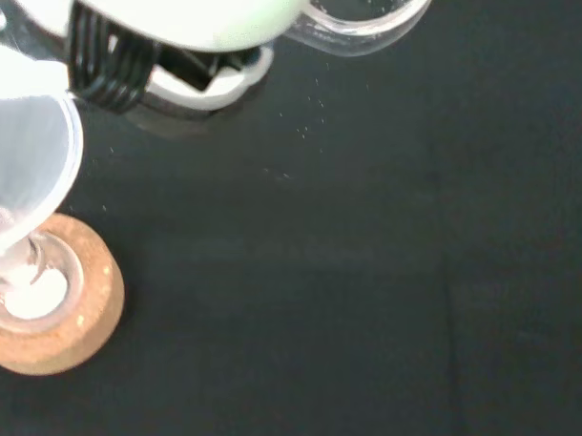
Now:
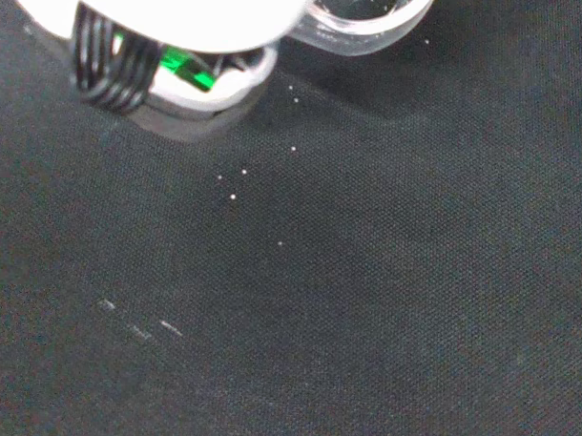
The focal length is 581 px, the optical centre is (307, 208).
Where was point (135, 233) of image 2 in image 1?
[272, 149]
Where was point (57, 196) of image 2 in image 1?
[243, 138]
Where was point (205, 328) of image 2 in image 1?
[301, 178]
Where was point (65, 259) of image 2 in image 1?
[249, 158]
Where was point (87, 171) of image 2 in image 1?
[252, 130]
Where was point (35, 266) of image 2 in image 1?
[239, 161]
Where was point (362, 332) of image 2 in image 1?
[354, 178]
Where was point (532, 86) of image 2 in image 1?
[409, 99]
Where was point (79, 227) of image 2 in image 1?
[252, 148]
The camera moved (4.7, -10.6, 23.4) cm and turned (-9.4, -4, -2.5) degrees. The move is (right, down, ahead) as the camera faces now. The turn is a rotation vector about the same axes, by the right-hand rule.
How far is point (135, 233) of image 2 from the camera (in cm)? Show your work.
In image 1: (272, 149)
Lens distortion: small
Without the rotation = (272, 149) rotated by (9.4, 4, 2.5) degrees = (317, 50)
Shift in y = 50 - 233 = -183 px
Pixels from centre = 50 - 208 = -158 px
Depth = (focal length * move down - pixels from centre * move ahead) / shift = (581 * (-10.6) - (-158) * 23.4) / (-183) = (-6158.6 - (-3697.2)) / (-183) = -2461.4 / (-183) = 13.5 cm
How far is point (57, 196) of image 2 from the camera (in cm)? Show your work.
In image 1: (243, 138)
Lens distortion: small
Without the rotation = (243, 138) rotated by (9.4, 4, 2.5) degrees = (288, 37)
Shift in x = 288 - 57 = 231 px
Pixels from centre = 288 - 307 = -19 px
Depth = (focal length * move right - pixels from centre * move ahead) / shift = (581 * 4.7 - (-19) * 23.4) / 231 = (2730.7 - (-444.6)) / 231 = 3175.3 / 231 = 13.7 cm
